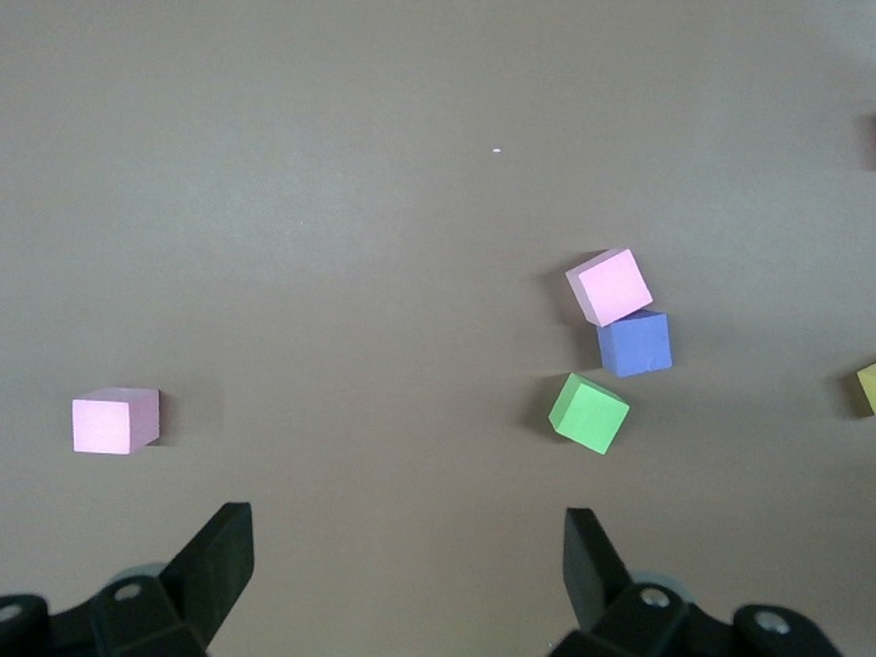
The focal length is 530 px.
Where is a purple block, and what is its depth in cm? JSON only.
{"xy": [634, 342], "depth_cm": 56.1}
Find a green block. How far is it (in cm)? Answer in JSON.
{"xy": [589, 414], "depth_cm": 56.9}
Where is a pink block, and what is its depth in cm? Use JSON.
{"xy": [114, 418], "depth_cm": 57.6}
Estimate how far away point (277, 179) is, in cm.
60.0
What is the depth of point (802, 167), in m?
0.591
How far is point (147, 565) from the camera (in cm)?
66.6
